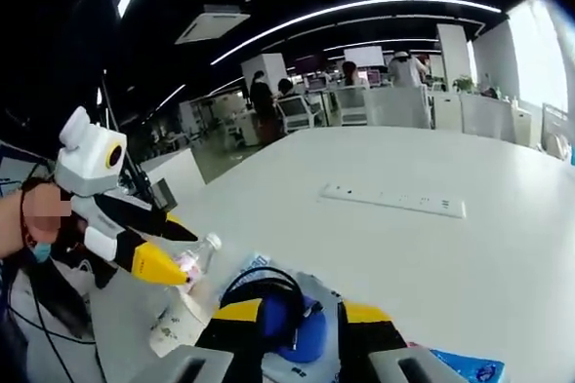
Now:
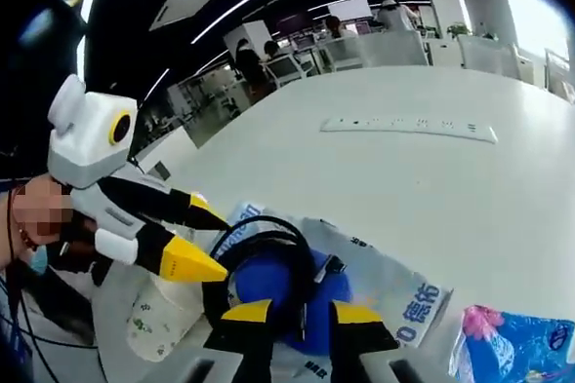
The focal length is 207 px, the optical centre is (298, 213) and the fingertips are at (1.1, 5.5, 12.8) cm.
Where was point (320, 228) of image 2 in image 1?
[311, 281]
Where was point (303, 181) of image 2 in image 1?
[300, 241]
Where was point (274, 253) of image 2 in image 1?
[277, 294]
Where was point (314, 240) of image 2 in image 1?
[306, 289]
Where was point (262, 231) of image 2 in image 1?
[267, 277]
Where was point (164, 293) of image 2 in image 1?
[192, 311]
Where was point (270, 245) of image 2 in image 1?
[273, 287]
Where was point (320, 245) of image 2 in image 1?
[310, 293]
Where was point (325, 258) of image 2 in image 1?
[312, 302]
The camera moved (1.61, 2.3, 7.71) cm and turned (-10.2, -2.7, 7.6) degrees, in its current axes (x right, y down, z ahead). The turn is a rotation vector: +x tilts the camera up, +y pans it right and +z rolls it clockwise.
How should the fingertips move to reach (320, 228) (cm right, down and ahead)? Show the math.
Match in image 1: (311, 281)
Lens distortion: too large to triangulate
Depth by eye ≈ 17.7 cm
Right of the camera = (x - centre x) * depth / focal length = (320 - 298) * 17.7 / 207 = 1.9 cm
Down from the camera = (y - centre y) * depth / focal length = (228 - 213) * 17.7 / 207 = 1.3 cm
From the fingertips = (right, down, depth) - fingertips = (1.9, 1.3, 17.7) - (1.1, 5.5, 12.8) = (0.8, -4.2, 4.9) cm
Between the fingers? no
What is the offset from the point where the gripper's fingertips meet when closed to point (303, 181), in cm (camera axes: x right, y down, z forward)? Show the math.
Match in image 1: (300, 241)
Lens distortion: small
With the camera's turn undone = (300, 241) rotated by (10.2, 2.7, -7.6) degrees = (311, 203)
Parallax in y = 203 - 181 = 22 px
Pixels from centre = 203 - 213 = -10 px
Depth = (focal length * move down - pixels from centre * move ahead) / parallax = (207 * 2.3 - (-10) * 7.71) / 22 = (476.1 - (-77.1)) / 22 = 553.2 / 22 = 25.1 cm
Right of the camera = (x - centre x) * depth / focal length = (303 - 298) * 25.1 / 207 = 0.6 cm
Down from the camera = (y - centre y) * depth / focal length = (181 - 213) * 25.1 / 207 = -3.9 cm
From the fingertips = (right, down, depth) - fingertips = (0.6, -3.9, 25.1) - (1.1, 5.5, 12.8) = (-0.5, -9.4, 12.3) cm
Between the fingers? no
